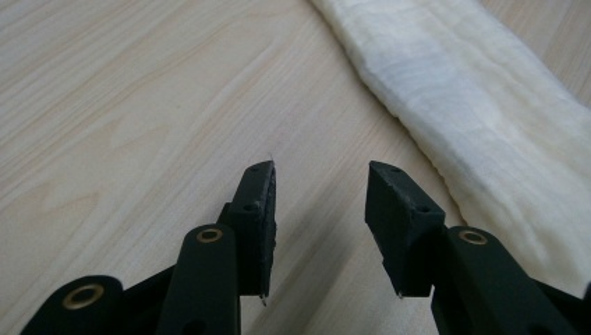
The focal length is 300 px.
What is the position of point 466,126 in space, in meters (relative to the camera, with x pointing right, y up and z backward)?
(0.081, 0.020, -0.144)

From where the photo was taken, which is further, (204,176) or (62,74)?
(62,74)

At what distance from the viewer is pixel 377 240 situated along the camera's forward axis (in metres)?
0.097

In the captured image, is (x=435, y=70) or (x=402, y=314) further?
(x=435, y=70)

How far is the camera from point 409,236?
0.074 meters

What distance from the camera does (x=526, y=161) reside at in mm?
137

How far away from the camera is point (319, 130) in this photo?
0.469 ft

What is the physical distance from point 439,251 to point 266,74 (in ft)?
0.389

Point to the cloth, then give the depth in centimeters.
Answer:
(488, 126), 14.4 centimeters

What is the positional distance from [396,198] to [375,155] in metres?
0.060

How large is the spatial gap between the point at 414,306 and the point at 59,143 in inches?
6.69

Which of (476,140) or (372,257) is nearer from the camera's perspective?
(372,257)

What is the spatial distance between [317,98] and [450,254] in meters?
0.102

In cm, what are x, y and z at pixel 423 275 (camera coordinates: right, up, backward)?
(3.3, -2.8, -7.7)

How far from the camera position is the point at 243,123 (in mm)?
144

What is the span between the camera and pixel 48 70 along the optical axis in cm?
15.7

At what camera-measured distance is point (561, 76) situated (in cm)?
15.5

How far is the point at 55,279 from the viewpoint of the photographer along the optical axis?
0.117 meters
